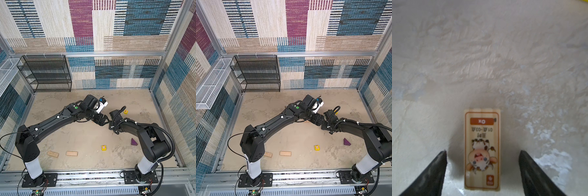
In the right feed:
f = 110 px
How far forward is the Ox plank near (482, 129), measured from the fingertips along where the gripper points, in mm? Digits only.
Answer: 5
